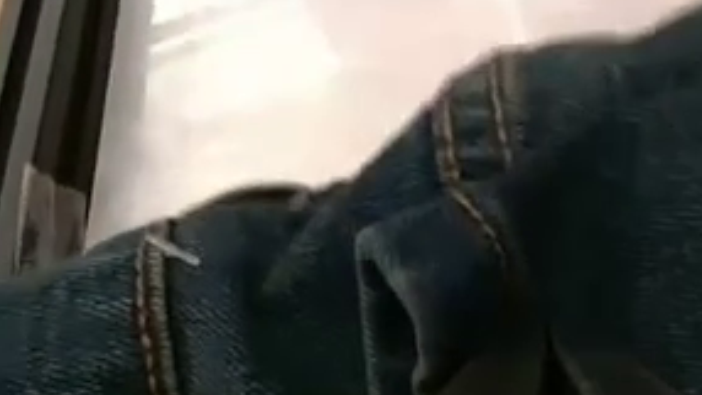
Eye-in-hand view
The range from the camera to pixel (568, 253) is 10 centimeters.
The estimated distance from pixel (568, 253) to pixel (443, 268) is 2 centimeters.
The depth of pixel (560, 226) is 10 centimeters.
